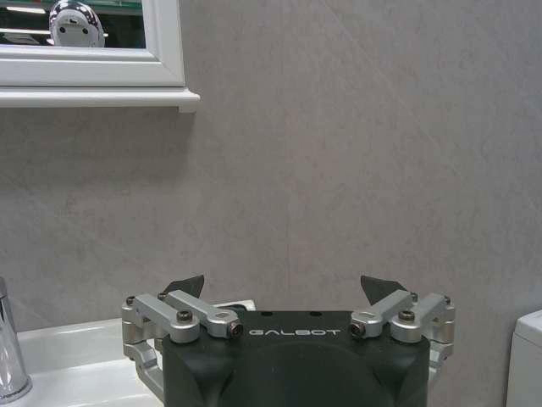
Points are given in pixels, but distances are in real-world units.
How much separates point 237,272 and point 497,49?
2.369ft

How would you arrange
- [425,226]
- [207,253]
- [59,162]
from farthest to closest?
[425,226] > [207,253] > [59,162]

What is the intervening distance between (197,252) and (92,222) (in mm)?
186

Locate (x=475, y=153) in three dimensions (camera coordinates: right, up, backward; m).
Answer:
(0.468, 0.116, -0.718)

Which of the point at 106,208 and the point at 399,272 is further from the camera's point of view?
the point at 399,272

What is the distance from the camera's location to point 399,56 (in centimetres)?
64.0

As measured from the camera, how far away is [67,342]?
1.826 ft

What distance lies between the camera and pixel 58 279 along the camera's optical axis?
22.01 inches

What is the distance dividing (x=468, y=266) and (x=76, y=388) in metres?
0.83

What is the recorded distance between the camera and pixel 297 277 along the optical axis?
67.4cm

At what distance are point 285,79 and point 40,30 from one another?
37.4 centimetres

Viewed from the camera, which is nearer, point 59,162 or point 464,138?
point 59,162

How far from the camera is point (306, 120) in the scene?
61.8cm

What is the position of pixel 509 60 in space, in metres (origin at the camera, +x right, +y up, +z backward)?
(0.533, 0.315, -0.703)

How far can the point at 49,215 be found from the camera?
0.54 metres

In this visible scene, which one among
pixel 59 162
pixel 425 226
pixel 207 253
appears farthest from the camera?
pixel 425 226

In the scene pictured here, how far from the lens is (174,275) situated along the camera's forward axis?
0.61m

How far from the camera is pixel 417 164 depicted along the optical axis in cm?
68.9

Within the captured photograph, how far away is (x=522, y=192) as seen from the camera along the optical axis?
0.77 metres

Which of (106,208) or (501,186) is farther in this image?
(501,186)

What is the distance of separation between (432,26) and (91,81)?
2.082ft

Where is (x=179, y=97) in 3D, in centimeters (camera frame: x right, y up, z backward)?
(-11.8, 15.0, -45.5)

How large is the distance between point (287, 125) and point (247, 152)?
0.297ft
